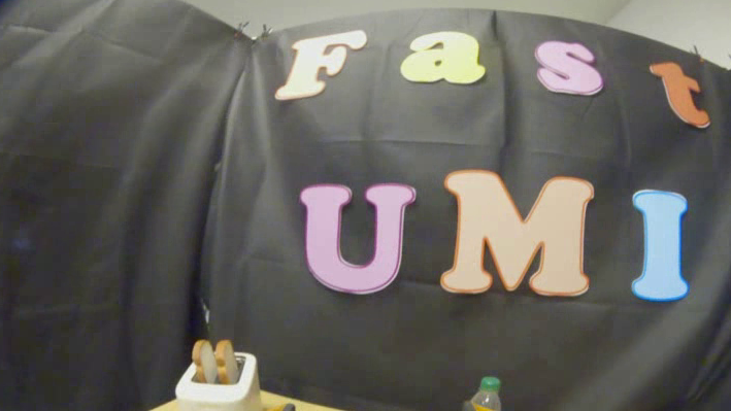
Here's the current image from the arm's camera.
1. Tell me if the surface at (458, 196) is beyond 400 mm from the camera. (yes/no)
yes
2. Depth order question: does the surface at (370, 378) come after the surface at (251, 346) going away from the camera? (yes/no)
no
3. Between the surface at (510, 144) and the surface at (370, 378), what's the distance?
about 755 mm
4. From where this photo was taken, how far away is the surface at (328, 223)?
about 860 mm
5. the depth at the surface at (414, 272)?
about 759 mm
